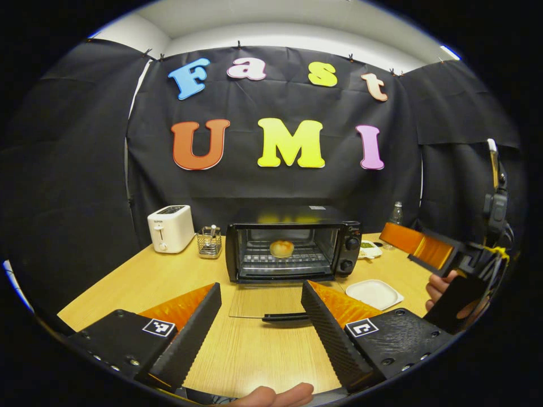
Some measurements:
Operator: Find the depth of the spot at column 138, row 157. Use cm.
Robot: It's about 68.8 centimeters away.
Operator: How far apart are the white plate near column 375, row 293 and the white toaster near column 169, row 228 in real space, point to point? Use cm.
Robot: Estimated: 62.8 centimeters.
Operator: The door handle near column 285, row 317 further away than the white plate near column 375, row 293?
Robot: No
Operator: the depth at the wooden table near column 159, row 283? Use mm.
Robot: I'd say 361 millimeters.
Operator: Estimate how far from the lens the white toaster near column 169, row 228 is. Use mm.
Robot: Roughly 504 millimeters.
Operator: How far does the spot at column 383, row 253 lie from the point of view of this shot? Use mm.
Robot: Roughly 551 millimeters from the viewpoint.
